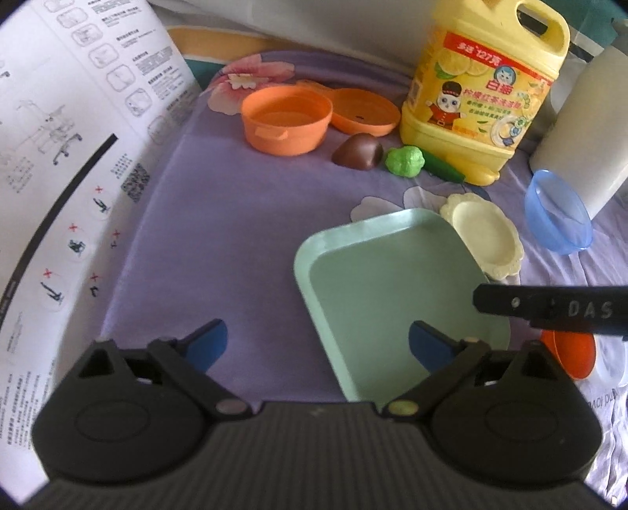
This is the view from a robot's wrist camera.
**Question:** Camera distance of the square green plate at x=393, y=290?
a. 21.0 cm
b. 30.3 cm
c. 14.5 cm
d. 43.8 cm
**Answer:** a

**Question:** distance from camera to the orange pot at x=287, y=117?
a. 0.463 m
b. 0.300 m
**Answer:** b

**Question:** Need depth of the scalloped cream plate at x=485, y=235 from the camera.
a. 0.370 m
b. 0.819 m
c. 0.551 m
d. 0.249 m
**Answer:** d

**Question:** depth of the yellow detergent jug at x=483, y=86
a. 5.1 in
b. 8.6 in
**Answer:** b

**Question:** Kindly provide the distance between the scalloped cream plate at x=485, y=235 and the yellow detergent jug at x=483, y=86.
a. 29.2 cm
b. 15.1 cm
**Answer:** b

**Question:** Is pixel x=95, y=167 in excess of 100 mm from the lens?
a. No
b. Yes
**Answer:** b

